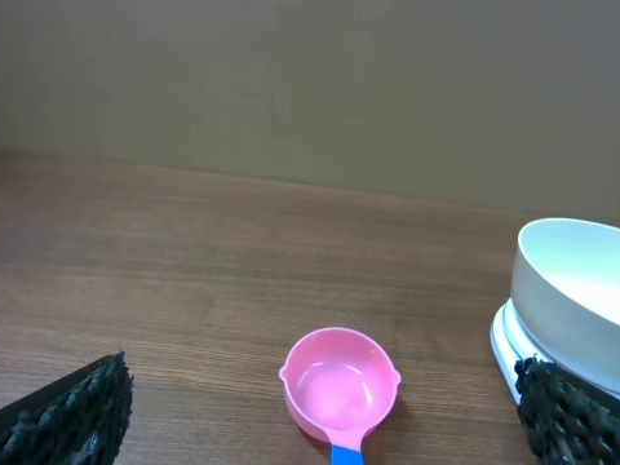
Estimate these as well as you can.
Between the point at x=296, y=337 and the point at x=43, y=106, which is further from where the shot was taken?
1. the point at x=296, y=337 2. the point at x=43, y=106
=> 2.
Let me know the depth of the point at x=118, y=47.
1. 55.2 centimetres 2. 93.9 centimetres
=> 1.
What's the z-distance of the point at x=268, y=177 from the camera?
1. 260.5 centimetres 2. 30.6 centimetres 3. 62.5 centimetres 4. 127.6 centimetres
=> 3.
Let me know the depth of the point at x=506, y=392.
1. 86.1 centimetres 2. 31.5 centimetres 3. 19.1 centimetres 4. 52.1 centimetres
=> 2.
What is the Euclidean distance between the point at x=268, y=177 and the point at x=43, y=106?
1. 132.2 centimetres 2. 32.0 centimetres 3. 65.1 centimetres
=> 2.
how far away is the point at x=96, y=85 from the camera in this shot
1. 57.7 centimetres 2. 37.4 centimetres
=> 1.
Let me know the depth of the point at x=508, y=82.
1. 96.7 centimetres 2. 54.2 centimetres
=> 2.
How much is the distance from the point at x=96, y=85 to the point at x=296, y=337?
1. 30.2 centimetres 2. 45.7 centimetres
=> 2.
